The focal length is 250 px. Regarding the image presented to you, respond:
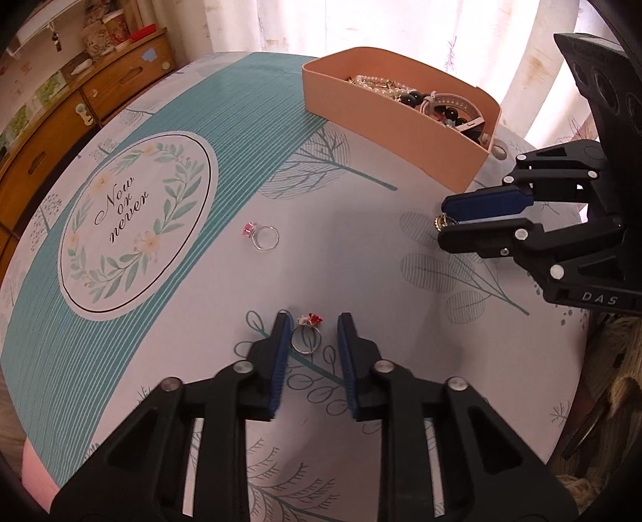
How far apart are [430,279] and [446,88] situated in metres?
0.214

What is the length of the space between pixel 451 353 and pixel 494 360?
3.6cm

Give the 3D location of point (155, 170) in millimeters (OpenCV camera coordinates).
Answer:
(-150, -77, 190)

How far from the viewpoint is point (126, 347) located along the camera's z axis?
12.2 centimetres

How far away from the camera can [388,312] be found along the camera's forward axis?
133 millimetres

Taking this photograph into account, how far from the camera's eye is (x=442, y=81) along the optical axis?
0.192 m

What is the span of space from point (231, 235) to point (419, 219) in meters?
0.128

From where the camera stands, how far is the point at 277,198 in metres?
0.169

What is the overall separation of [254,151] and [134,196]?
12.0 centimetres

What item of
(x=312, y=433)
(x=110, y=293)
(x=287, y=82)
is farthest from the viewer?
(x=287, y=82)

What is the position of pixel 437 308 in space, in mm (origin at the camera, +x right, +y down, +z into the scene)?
(74, 34, 133)

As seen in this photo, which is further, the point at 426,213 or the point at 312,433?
the point at 426,213

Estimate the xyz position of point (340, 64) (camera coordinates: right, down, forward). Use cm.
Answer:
(2.9, -21.0, 21.6)

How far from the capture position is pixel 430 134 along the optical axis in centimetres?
15.0

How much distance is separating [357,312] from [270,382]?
73 mm

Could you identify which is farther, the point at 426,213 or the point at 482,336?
the point at 426,213

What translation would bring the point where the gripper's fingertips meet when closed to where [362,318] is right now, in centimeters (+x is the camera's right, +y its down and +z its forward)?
(2.7, 0.2, 0.2)

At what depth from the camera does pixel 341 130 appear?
0.203 meters

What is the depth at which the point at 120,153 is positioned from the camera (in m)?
0.211

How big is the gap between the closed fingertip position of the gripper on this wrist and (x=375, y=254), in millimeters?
54

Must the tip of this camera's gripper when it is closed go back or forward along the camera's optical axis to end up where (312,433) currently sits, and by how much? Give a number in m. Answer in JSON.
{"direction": "back", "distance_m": 0.026}

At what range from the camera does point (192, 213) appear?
16.6 centimetres

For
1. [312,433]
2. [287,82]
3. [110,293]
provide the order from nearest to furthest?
[312,433] → [110,293] → [287,82]

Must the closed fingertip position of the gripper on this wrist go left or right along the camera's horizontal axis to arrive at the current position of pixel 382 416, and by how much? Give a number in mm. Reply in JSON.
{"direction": "right", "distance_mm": 22}

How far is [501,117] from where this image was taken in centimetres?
24.8

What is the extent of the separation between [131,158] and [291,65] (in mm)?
250

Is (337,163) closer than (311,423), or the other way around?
(311,423)
